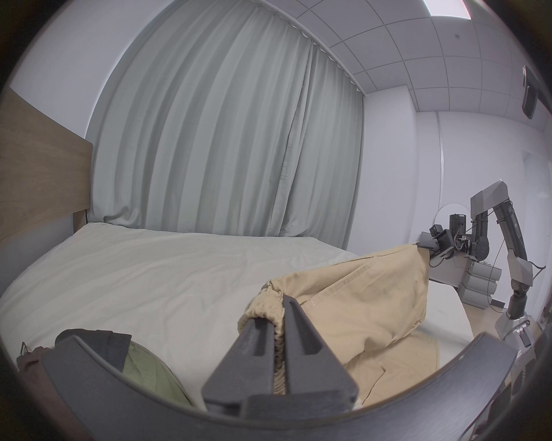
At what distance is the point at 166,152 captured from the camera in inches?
30.27

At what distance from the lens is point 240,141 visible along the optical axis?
1.033 metres

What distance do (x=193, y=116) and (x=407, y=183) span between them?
2512mm

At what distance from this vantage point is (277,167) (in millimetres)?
1275

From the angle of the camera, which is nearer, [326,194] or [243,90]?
[243,90]

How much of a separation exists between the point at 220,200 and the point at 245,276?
0.687m

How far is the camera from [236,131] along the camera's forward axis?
3.243ft

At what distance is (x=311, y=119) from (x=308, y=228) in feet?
3.899

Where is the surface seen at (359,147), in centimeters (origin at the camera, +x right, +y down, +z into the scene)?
(124.6, -109.4, 191.7)

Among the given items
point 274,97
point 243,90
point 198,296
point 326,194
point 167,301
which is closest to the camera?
point 167,301

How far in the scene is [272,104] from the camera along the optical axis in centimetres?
111.1

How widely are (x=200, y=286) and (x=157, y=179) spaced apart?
0.789 meters

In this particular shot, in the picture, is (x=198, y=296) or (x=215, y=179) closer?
(x=198, y=296)

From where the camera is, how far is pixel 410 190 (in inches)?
62.57

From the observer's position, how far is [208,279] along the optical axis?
0.460m

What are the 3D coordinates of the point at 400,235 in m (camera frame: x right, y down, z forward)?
(1.719, 0.209, 1.672)

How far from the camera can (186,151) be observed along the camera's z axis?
0.834 metres

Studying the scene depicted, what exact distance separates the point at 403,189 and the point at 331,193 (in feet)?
3.573

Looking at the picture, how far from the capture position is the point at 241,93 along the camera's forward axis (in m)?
0.914

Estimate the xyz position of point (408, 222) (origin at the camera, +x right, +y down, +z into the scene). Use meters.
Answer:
(1.836, 0.023, 1.637)

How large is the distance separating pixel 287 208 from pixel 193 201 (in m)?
0.870

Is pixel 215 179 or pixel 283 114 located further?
pixel 283 114

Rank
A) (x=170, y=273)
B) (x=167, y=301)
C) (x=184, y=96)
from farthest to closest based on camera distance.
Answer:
1. (x=184, y=96)
2. (x=170, y=273)
3. (x=167, y=301)
